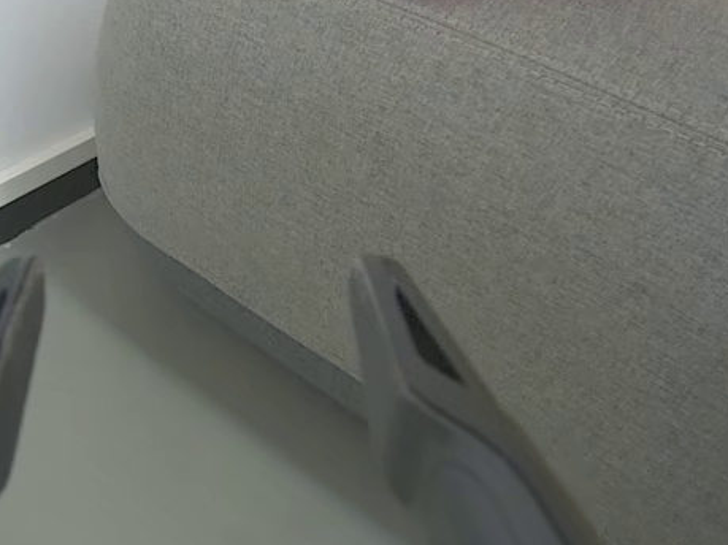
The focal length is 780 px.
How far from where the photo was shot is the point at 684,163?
1.142ft

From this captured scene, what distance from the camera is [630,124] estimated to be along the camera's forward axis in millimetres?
354

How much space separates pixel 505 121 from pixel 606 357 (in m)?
0.118

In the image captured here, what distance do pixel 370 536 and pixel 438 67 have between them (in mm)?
313

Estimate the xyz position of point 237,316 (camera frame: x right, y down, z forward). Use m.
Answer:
(-0.085, 0.030, 0.524)

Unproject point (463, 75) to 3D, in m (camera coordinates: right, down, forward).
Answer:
(0.046, -0.092, 0.372)

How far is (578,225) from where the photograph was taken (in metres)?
0.365

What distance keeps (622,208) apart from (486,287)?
7.2 cm

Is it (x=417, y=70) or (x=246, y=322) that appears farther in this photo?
(x=246, y=322)

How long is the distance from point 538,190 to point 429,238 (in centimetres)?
5.8

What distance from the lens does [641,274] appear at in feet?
1.181

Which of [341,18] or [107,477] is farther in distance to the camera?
[107,477]

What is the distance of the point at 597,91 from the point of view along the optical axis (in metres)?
0.359

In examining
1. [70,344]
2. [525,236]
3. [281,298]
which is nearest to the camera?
[525,236]

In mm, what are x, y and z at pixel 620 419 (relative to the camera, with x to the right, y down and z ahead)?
(118, 68, 391)

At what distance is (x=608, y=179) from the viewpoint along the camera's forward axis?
357mm

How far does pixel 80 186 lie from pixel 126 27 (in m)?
0.258

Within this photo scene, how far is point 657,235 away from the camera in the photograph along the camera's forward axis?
0.354 metres

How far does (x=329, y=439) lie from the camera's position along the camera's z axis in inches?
22.39

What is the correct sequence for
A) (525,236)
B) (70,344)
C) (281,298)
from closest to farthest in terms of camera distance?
1. (525,236)
2. (281,298)
3. (70,344)

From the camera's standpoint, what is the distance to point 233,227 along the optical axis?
46.2 cm

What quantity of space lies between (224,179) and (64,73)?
248 millimetres

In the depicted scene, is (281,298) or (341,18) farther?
(281,298)
